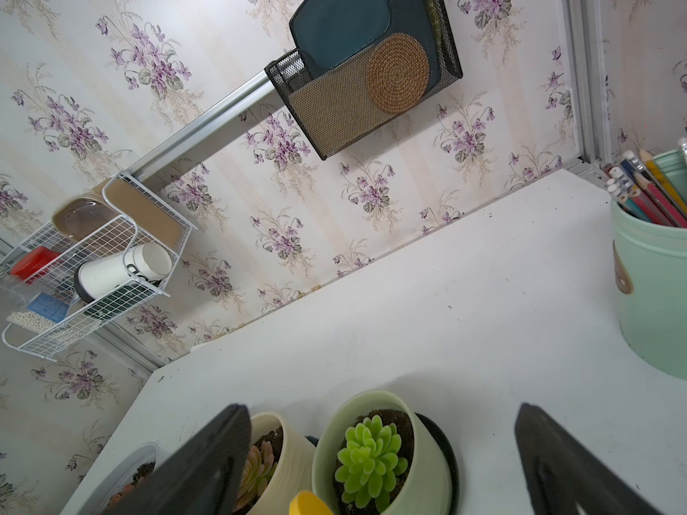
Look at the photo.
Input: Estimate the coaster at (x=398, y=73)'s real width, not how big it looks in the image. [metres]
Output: 0.094 metres.
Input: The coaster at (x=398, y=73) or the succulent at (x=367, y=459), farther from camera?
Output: The coaster.
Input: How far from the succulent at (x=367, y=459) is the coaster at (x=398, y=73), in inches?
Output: 18.3 inches.
